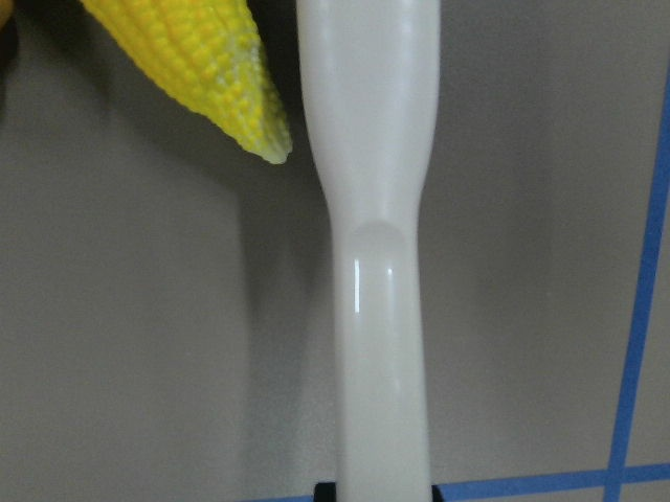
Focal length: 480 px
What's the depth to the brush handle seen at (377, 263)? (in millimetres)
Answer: Estimated at 110 millimetres.
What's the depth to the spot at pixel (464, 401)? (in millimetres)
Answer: Estimated at 234 millimetres.
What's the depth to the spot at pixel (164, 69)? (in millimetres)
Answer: Estimated at 152 millimetres.
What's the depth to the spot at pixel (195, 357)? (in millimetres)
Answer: Estimated at 206 millimetres.
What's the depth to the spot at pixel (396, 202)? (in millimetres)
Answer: Estimated at 110 millimetres.
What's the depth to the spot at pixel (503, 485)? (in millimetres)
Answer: Estimated at 246 millimetres.
